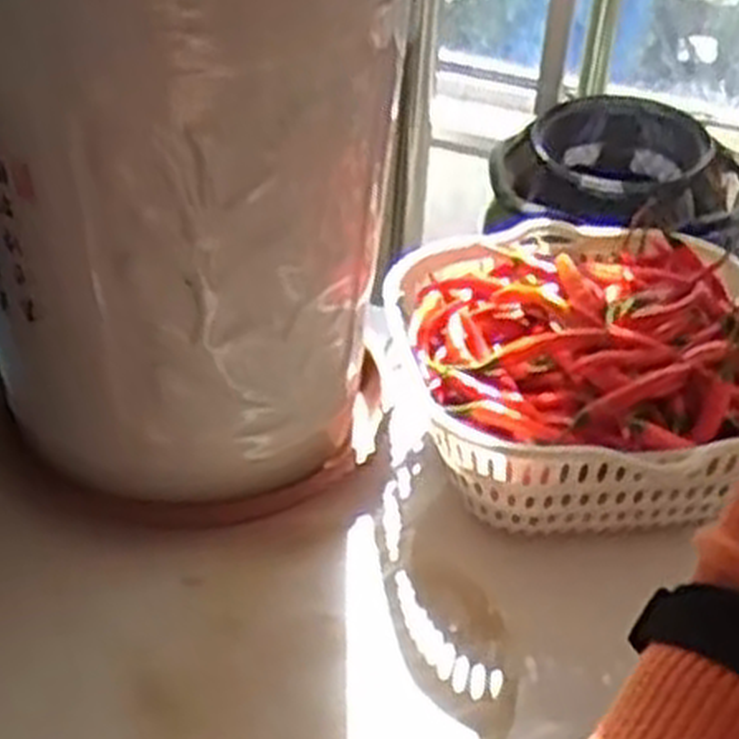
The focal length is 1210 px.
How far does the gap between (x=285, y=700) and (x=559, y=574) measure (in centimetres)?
14.5

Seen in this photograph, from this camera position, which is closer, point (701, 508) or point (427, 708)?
point (427, 708)

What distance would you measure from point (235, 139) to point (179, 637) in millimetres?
217

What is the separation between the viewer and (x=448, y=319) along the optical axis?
59.6cm

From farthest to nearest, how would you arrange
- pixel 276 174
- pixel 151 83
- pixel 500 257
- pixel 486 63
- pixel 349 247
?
pixel 486 63 → pixel 500 257 → pixel 349 247 → pixel 276 174 → pixel 151 83

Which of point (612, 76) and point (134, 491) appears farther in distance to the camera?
point (612, 76)

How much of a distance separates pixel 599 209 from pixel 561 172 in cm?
2.9

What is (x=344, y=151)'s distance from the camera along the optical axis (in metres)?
0.509

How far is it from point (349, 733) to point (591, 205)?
33.7 centimetres

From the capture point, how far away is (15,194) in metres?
0.479

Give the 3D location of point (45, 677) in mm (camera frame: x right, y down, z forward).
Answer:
(-137, 130, 501)

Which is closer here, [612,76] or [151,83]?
[151,83]

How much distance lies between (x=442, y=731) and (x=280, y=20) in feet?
0.923

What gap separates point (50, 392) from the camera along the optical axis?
1.770 ft

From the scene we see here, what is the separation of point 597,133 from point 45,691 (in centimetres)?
46.2

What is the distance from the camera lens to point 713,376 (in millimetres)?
545

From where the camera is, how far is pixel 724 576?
1.209 feet

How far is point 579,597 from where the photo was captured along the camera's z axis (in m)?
0.547

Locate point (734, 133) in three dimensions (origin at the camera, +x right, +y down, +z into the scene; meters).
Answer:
(0.278, -0.180, 0.944)

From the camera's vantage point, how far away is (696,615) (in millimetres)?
376

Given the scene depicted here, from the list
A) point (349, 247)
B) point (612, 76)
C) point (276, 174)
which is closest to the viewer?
point (276, 174)

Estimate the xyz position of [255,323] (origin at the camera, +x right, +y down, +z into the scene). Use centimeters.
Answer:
(-4.9, -2.0, 51.9)

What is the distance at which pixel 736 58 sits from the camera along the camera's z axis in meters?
0.904
